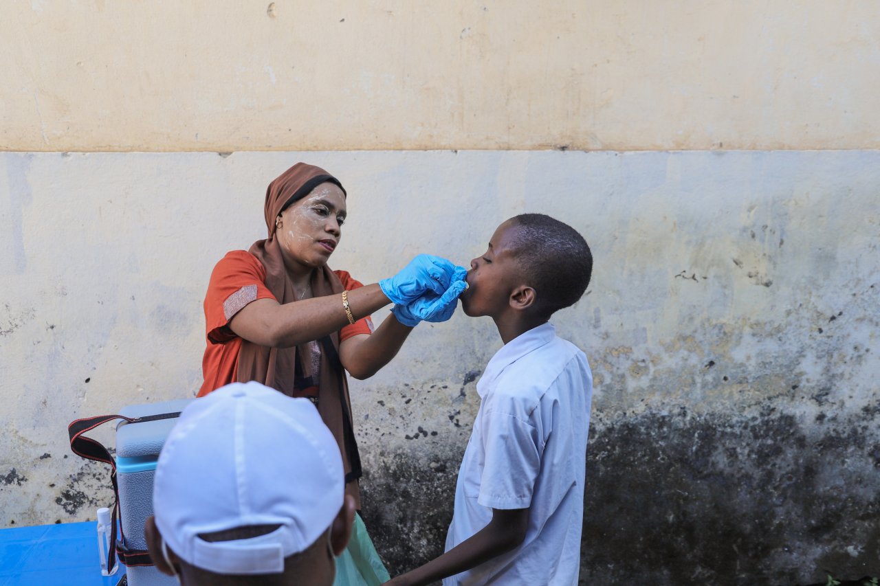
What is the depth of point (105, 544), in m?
1.723
